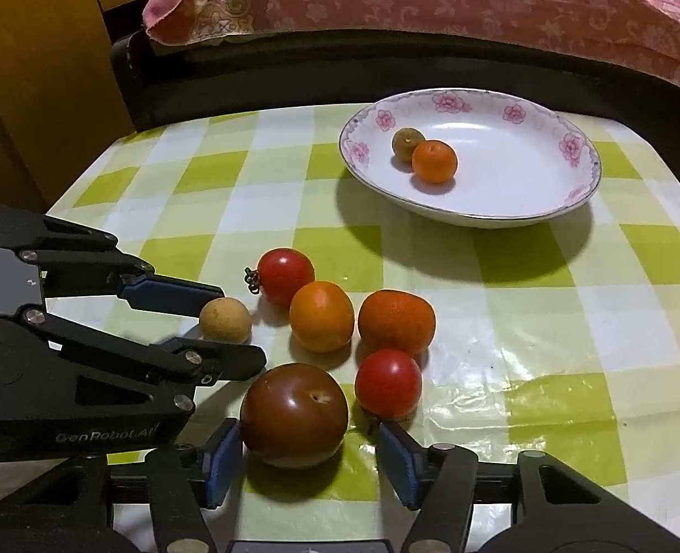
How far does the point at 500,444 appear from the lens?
5.99 inches

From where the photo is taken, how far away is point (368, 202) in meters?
0.277

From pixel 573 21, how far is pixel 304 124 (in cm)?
27.9

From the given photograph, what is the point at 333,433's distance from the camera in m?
0.128

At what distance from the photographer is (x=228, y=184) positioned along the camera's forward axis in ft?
1.024

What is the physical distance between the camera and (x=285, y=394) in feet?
0.419

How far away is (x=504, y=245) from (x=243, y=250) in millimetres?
161

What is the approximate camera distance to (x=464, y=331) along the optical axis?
0.195 meters

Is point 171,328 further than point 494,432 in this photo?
Yes

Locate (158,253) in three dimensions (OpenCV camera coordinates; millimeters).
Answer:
(-124, -18, 264)

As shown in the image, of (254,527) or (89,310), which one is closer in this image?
(254,527)

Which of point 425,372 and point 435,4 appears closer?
point 425,372

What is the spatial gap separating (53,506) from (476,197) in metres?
0.266

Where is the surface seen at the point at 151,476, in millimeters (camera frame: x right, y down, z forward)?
(-40, 42, 74)

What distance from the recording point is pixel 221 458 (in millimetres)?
97

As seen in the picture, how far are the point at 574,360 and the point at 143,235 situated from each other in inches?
11.39

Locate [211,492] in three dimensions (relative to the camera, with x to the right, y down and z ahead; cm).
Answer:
(-3.0, 5.1, 8.5)

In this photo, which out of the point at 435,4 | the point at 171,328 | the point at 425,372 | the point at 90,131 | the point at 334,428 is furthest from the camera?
the point at 90,131

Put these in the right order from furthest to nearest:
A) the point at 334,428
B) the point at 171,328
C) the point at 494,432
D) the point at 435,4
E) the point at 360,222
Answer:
1. the point at 435,4
2. the point at 360,222
3. the point at 171,328
4. the point at 494,432
5. the point at 334,428

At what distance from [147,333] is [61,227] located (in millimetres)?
81

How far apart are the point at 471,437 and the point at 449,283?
88 mm

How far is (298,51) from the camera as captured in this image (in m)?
0.370

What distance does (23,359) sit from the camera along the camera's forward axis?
3.56 inches
